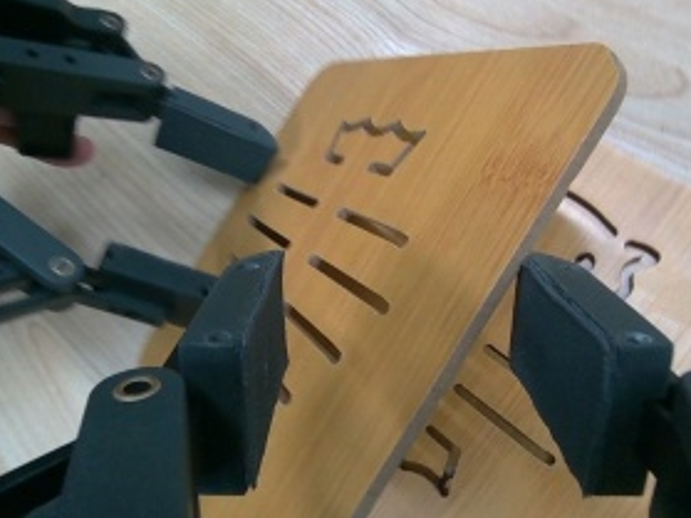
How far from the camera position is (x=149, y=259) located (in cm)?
14.7

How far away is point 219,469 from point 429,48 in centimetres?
17.6

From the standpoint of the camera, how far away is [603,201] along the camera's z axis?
0.160 m

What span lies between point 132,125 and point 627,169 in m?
0.207

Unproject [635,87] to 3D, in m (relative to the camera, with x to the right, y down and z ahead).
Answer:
(0.094, -0.055, 0.172)

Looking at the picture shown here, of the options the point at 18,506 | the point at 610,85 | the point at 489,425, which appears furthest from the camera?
the point at 489,425

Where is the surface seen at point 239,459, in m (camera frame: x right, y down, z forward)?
(-0.014, 0.027, 0.071)

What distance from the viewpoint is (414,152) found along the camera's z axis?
12.9cm

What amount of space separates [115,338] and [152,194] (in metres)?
0.063

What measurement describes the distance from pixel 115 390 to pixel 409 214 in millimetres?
70

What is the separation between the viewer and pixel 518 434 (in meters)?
0.153

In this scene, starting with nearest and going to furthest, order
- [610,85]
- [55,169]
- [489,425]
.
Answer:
[610,85] → [489,425] → [55,169]

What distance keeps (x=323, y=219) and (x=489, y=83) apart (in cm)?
6.2

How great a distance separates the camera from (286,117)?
0.219 metres

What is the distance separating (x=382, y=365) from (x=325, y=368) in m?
0.018

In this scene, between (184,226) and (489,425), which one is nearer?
(489,425)

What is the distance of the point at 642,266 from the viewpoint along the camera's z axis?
0.152 m

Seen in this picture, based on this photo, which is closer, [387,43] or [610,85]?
[610,85]

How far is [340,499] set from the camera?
9.2cm

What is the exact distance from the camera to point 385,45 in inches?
8.27

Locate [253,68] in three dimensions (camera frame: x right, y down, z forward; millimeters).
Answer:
(-39, -82, 232)

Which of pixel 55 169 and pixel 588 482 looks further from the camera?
pixel 55 169

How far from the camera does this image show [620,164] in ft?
0.525
